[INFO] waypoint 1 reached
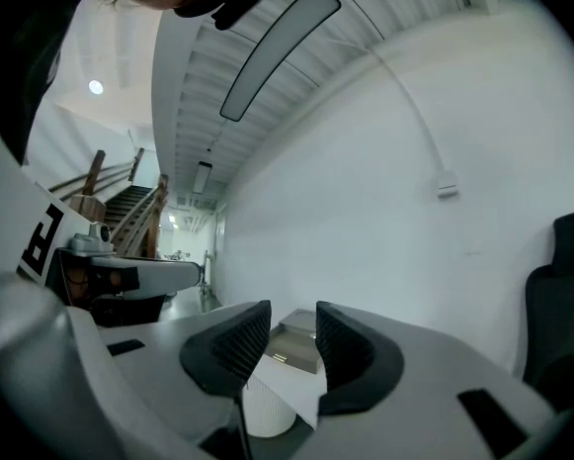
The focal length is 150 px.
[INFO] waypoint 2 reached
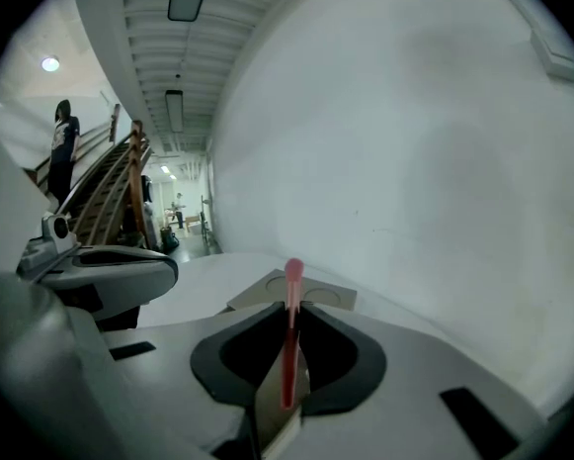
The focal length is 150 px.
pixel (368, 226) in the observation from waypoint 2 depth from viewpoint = 0.4 m.
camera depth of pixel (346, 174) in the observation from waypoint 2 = 0.4 m.
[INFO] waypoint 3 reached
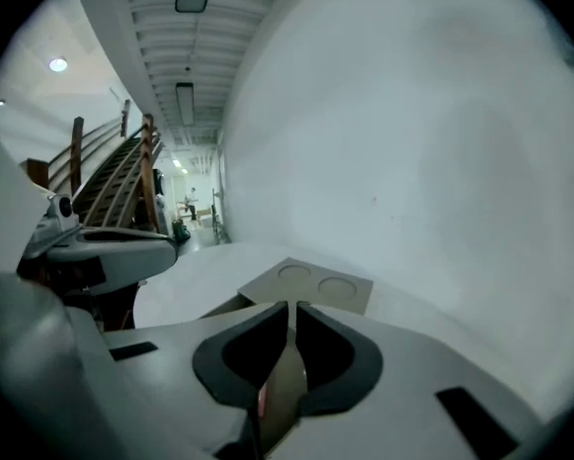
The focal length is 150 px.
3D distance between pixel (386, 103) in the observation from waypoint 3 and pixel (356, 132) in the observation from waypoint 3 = 0.1 m.
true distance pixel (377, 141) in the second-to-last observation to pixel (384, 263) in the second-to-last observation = 0.3 m.
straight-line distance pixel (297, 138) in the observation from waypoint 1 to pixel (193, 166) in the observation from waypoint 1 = 2.1 m.
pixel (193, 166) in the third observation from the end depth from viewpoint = 2.3 m.
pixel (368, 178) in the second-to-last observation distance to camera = 0.3 m.
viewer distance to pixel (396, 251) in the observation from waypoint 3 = 0.3 m.
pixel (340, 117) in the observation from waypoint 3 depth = 0.4 m.
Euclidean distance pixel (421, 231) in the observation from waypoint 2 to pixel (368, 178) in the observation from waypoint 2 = 0.2 m.
